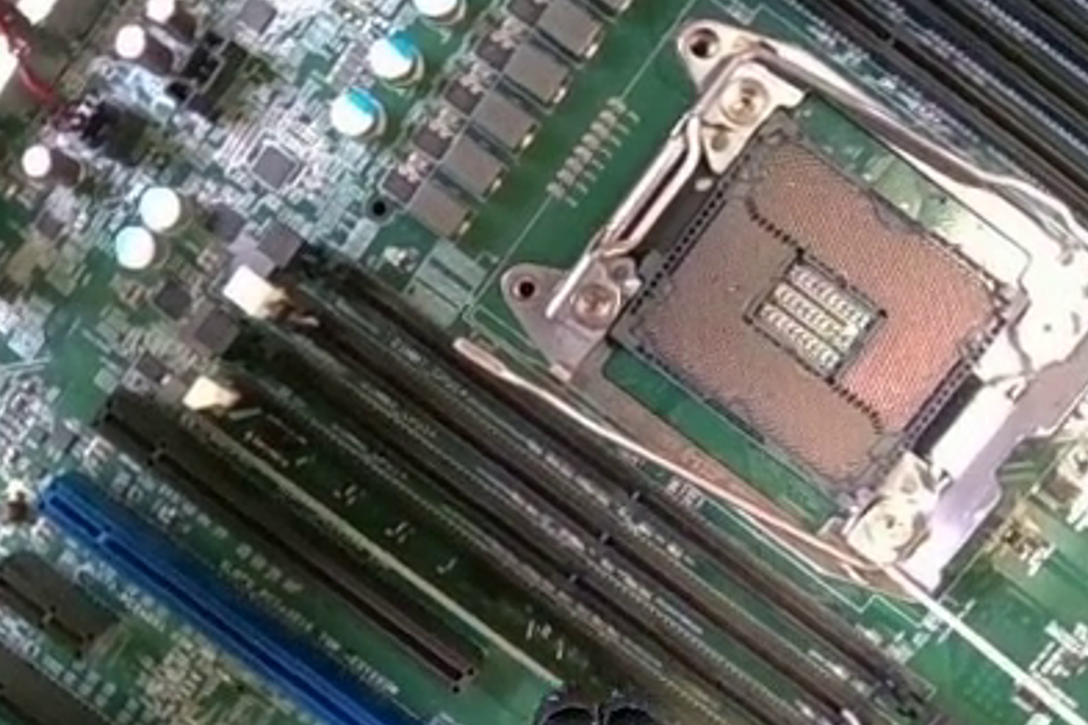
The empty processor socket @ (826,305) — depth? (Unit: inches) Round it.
8
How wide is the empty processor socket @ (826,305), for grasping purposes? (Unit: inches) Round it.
2
